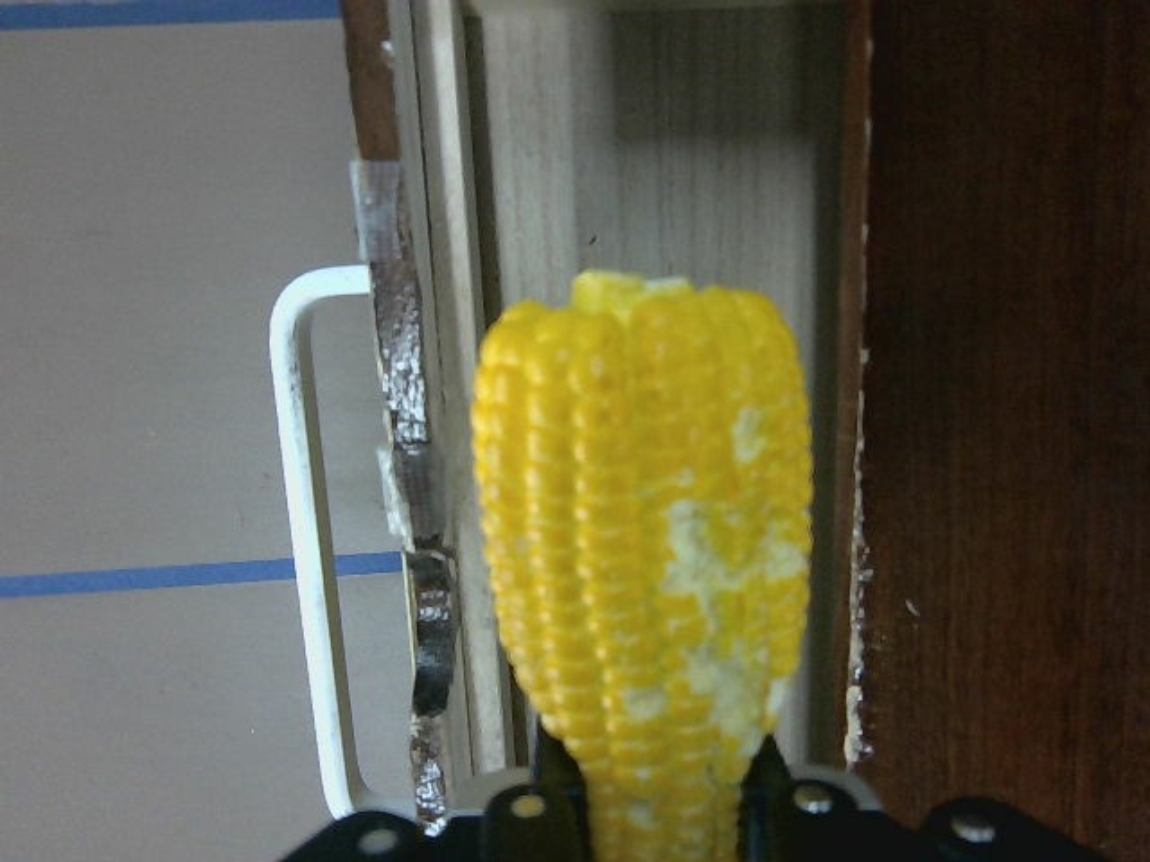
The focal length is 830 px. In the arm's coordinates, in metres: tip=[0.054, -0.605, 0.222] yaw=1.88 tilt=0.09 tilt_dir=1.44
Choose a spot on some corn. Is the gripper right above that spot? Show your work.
Corn: pixel (640, 426)
Going straight down, the gripper lands at: (569, 484)
Gap right in the picture ≈ -0.007 m (measured parallel to the ground, though from here the point appears right of the landing spot)
Gap up in the picture ≈ 0.065 m
Picture right, in the arm's axes = (cos(yaw), sin(yaw)) = (cos(1.88), sin(1.88)) = (-0.304, 0.953)
Picture up, in the arm's axes = (-sin(yaw), cos(yaw)) = (-0.953, -0.304)
Move = gap right * picture right + gap up * picture up = -0.007 * (-0.304, 0.953) + 0.065 * (-0.953, -0.304) = (-0.060, -0.026) m
Target = tip + move = (0.054, -0.605) + (-0.060, -0.026) = (-0.006, -0.631) m
Length of the move = sqrt((-0.060)^2 + (-0.026)^2) = 0.065 m
Lined up (within 0.02 m)? 0.065 >= 0.02, so no
